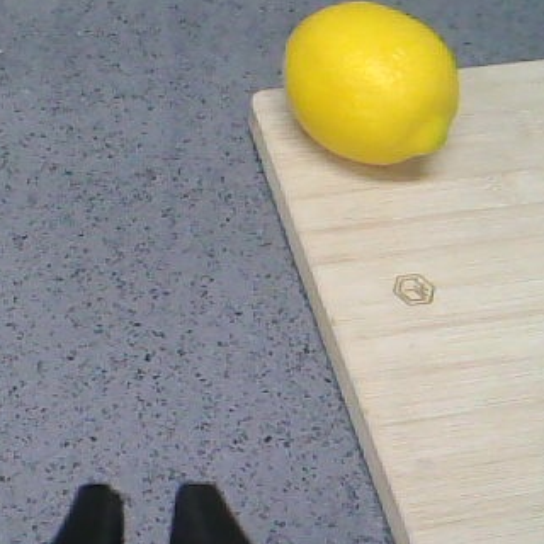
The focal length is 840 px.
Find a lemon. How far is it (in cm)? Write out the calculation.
Pixel: (369, 72)
Endpoints: (284, 82), (456, 82)
Size in pixels = 456 − 284 = 172 px
Actual size ≈ 7.5 cm
Distance from the camera = focal length × actual size / size in pixels = 840 × 7.5 / 172 = 36.6 cm
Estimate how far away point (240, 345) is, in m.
0.363
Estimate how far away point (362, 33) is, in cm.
36.4
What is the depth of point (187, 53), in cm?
48.5
